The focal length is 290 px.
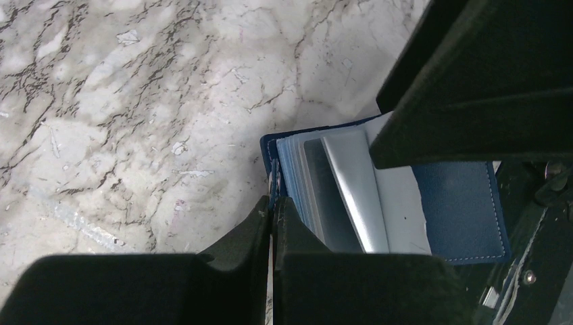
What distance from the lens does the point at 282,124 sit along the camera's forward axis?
19.4 cm

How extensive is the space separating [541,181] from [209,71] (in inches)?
12.00

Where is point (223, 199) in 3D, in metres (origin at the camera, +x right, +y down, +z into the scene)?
(-0.040, 0.020, 0.180)

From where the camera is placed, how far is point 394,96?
0.542 ft

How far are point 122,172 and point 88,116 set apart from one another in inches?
1.39

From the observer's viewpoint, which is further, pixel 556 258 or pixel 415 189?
pixel 556 258

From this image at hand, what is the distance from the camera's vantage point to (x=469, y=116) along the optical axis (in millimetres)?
103

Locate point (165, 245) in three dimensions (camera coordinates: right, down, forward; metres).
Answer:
(-0.071, 0.046, 0.168)

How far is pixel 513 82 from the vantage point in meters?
0.091

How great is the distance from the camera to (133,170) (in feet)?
0.539

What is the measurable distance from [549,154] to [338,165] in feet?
0.263

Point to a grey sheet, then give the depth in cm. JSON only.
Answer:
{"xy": [325, 193], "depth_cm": 15.7}

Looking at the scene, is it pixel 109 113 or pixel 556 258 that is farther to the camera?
pixel 556 258

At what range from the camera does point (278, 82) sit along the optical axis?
7.63 inches

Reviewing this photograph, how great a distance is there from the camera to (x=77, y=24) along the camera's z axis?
0.158 metres

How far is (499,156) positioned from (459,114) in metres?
0.021

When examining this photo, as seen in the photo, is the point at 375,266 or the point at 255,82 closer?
the point at 375,266

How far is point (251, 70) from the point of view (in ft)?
0.618
